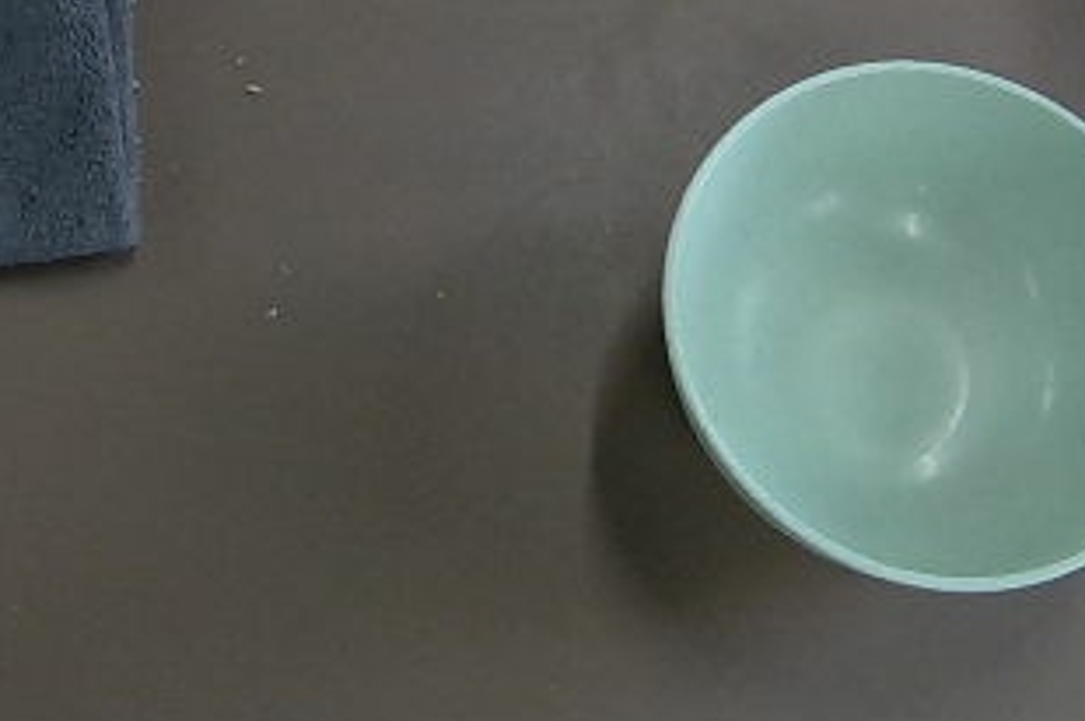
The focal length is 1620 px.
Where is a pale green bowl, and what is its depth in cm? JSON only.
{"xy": [932, 299], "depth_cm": 44.2}
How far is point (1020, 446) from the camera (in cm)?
42.1
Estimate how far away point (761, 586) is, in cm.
42.6
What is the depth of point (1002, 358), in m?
0.43
